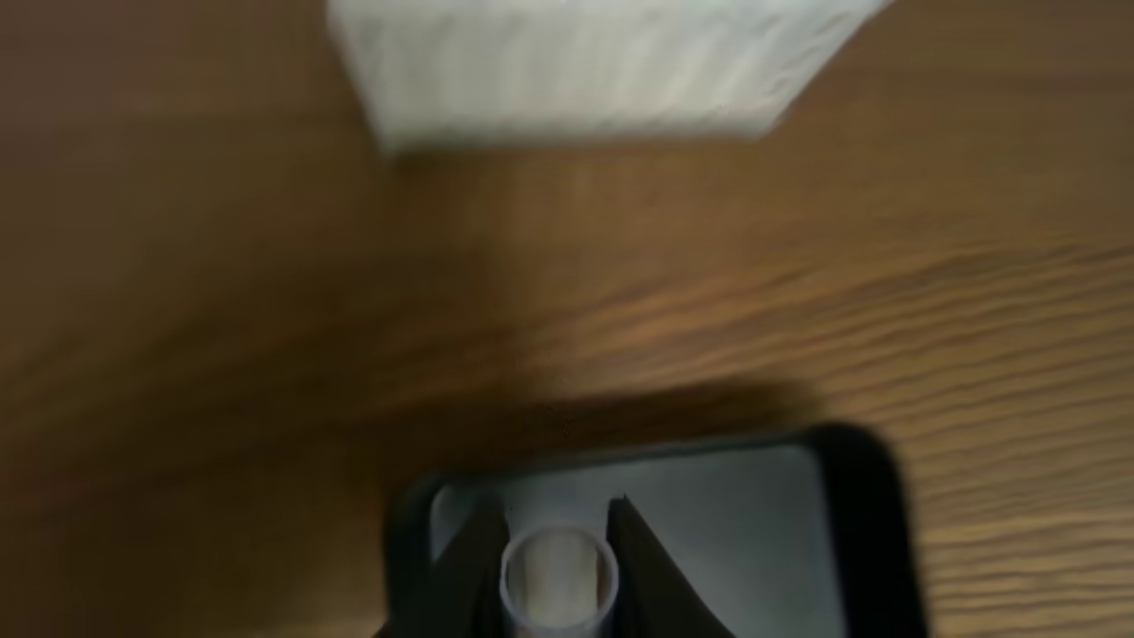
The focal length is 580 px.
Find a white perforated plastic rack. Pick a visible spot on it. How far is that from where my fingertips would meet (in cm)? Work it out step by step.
Where the fingertips would meet: at (557, 532), depth ~ 9.7 cm
White perforated plastic rack: at (479, 71), depth ~ 21.9 cm
Ahead = object depth - fingertip depth = 21.9 - 9.7 = 12.2 cm
Right of the fingertips ~ -3.0 cm
Down from the fingertips ~ -13.1 cm
Total distance = sqrt(ahead**2 + right**2 + down**2) = sqrt(12.2**2 + (-3.0)**2 + (-13.1)**2) = 18.2 cm
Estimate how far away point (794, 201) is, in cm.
27.6
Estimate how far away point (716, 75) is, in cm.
23.6
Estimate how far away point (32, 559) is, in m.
0.214
